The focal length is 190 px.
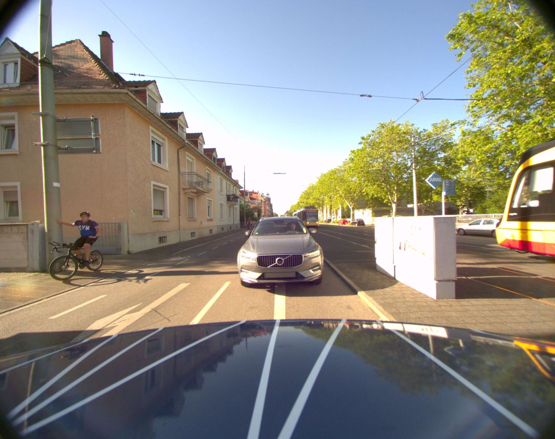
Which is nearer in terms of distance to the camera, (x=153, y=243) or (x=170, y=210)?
(x=153, y=243)

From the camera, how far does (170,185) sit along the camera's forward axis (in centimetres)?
1295

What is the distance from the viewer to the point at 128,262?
325 inches

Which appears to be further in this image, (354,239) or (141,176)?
(354,239)

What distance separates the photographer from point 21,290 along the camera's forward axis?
192 inches

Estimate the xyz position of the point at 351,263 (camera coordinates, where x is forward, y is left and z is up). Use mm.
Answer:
(6736, -2517, -1436)

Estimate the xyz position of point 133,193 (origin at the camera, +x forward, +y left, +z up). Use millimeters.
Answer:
(9715, 7212, 1413)

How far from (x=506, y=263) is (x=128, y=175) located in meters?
15.4

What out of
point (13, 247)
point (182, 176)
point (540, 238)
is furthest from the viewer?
point (182, 176)

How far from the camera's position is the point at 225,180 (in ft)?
84.4

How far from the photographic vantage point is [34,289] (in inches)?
198

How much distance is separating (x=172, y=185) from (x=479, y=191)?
55.5 meters

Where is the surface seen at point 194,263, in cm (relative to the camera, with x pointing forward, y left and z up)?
(806, 347, -174)

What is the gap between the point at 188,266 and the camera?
7.69 metres

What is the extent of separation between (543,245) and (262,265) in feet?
24.5

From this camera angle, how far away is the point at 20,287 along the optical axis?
507cm

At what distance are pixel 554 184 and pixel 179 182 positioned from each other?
1685 cm

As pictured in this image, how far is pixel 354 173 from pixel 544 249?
24.4 meters

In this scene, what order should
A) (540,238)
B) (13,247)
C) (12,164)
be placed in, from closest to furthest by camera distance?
(540,238)
(13,247)
(12,164)

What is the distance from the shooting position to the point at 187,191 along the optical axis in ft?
48.6

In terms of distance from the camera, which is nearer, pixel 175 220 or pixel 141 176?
pixel 141 176

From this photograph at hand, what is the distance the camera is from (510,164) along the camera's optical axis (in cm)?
1289

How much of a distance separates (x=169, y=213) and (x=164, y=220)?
34.3 inches
